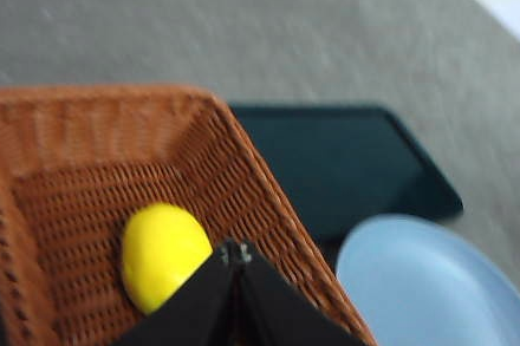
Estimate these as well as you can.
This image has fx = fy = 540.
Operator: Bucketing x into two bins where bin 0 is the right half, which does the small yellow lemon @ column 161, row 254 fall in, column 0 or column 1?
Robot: Column 1.
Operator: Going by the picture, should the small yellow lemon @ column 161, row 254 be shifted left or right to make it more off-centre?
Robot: Left.
